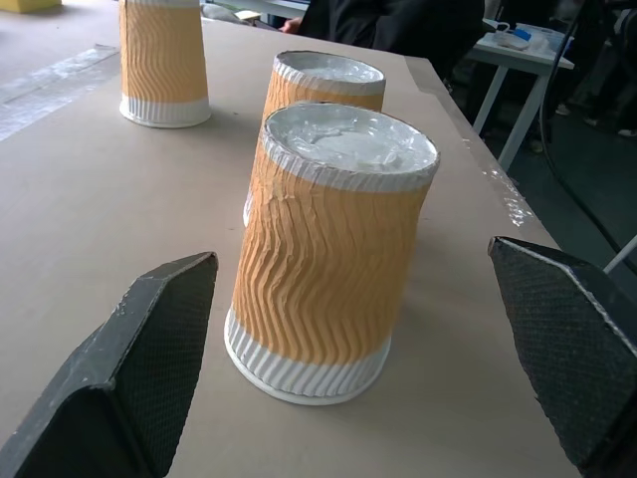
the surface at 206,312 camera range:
99 mm
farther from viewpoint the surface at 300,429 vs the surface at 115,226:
The surface at 115,226
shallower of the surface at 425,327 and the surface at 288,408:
The surface at 288,408
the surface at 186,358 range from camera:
79 mm
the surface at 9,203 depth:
197 mm
